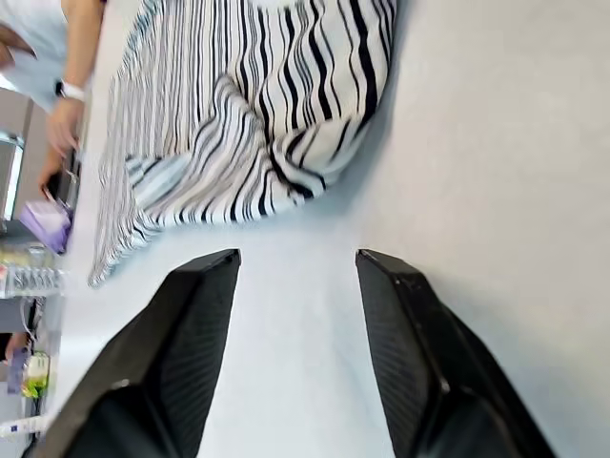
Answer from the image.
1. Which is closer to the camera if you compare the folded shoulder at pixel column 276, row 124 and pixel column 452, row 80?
pixel column 452, row 80
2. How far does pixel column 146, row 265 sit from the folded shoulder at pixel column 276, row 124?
approx. 18.8 cm
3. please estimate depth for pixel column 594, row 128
approx. 6.8 cm
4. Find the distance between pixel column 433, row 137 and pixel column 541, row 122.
approx. 2.9 cm
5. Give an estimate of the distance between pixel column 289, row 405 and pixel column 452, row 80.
approx. 13.7 cm
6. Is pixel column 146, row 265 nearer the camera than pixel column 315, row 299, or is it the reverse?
pixel column 315, row 299
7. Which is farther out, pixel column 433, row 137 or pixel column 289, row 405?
pixel column 289, row 405
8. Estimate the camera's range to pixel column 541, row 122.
approx. 7.5 cm
